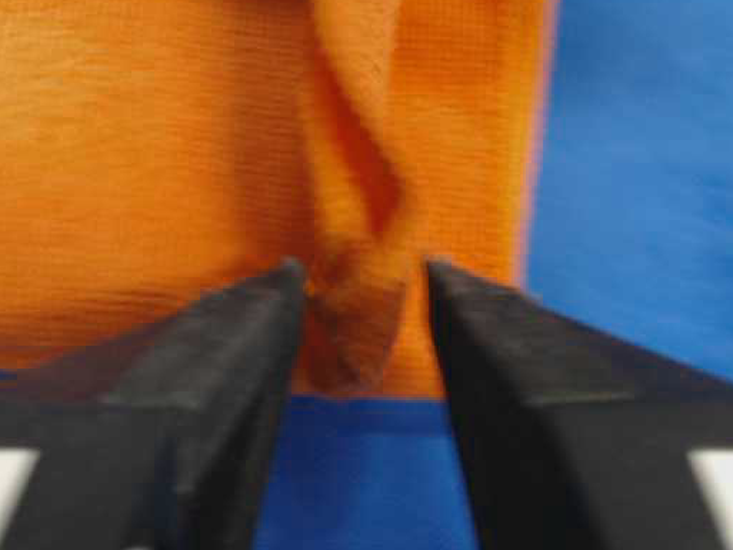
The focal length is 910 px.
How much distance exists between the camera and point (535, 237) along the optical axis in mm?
196

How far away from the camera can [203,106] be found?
184 mm

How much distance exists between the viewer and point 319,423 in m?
0.184

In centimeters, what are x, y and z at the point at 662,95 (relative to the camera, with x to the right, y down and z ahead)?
(6.6, -4.0, 20.3)

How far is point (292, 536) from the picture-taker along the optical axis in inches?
7.06

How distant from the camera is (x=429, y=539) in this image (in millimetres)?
179

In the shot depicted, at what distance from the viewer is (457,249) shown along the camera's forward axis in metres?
0.187

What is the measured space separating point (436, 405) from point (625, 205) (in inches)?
2.36

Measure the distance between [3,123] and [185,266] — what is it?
0.154 ft

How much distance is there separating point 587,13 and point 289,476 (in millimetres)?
123

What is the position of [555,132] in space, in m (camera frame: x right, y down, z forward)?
(0.042, -0.032, 0.201)

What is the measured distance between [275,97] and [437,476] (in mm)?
83

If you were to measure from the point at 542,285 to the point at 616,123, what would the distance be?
0.134 ft

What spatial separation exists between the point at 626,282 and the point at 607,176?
0.024m

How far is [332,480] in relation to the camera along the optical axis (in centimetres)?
18.2

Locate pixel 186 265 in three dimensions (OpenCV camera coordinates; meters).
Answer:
(-0.037, -0.002, 0.184)

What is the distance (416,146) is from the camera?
7.19 inches

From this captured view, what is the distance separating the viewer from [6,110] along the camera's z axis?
182 mm
